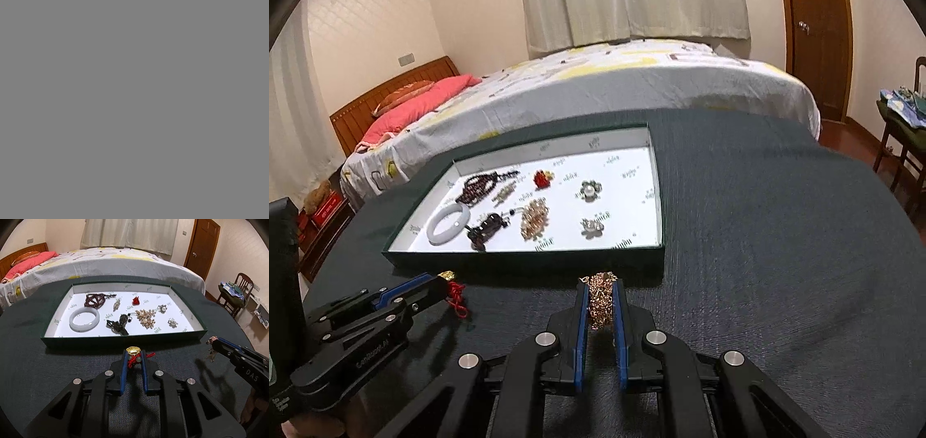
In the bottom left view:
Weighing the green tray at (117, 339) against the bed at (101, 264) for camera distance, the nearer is the green tray.
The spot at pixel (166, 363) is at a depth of 6.5 in.
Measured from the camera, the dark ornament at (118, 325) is 7.6 in away.
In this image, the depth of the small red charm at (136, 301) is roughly 10.5 in.
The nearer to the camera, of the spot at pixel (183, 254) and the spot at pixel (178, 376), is the spot at pixel (178, 376).
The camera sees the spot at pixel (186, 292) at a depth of 17.3 in.
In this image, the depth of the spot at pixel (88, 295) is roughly 10.1 in.
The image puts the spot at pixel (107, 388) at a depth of 2.4 in.
